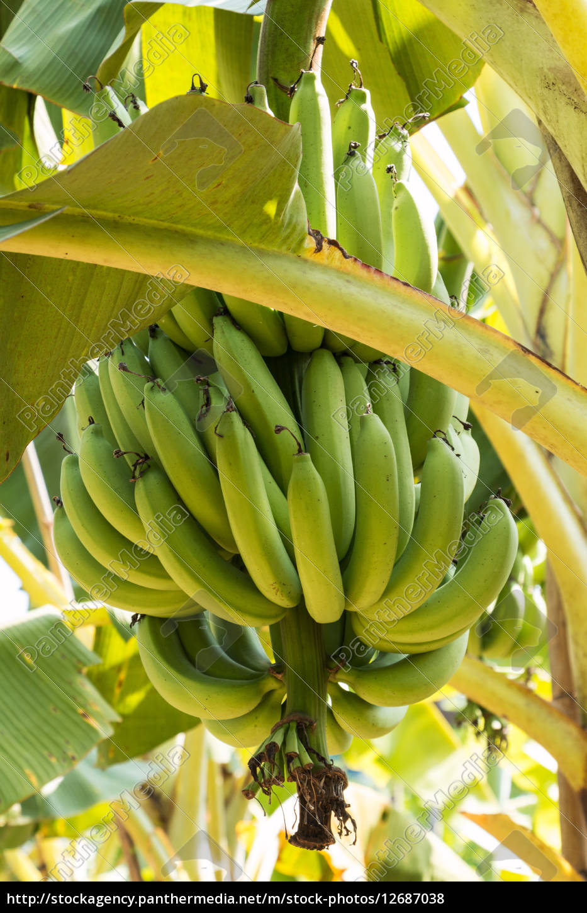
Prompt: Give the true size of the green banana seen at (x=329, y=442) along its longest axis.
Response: 17.2 cm.

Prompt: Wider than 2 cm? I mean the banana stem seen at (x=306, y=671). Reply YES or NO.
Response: YES.

